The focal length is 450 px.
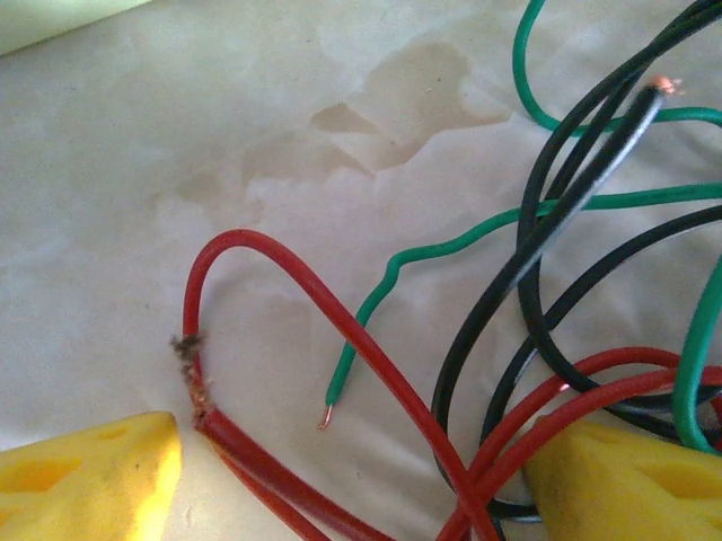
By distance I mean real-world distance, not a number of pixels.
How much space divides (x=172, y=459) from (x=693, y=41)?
0.15m

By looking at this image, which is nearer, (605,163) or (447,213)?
(605,163)

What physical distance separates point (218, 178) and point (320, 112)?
0.096 ft

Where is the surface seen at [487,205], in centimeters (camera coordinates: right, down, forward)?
(3.1, -1.6, 10.1)

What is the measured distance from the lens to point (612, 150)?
0.218 ft

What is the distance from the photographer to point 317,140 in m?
0.10

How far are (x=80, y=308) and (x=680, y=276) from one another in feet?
0.44

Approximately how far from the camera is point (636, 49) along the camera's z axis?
0.11 meters

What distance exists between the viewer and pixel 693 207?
0.327 feet

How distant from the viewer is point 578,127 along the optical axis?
101 mm

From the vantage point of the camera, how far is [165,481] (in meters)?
0.09

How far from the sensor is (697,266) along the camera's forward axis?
0.10 meters

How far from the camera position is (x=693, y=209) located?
10.0 centimetres

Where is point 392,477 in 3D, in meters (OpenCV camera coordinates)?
(0.008, 0.043, 0.093)

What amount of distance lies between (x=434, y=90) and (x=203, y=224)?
6.4 centimetres

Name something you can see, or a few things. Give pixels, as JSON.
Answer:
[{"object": "red cable", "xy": [308, 281]}]

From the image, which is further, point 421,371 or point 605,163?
point 421,371
